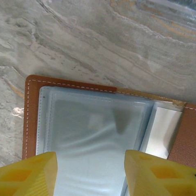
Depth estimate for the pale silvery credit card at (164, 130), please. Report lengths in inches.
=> About 4.3 inches.
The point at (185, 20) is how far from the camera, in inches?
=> About 3.7 inches.
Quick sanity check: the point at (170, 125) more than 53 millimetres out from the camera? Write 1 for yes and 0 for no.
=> 1
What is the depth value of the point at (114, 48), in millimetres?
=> About 99 millimetres.
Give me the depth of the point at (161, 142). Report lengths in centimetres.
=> About 11.0 centimetres.
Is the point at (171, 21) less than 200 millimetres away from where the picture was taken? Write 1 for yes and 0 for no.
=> 1
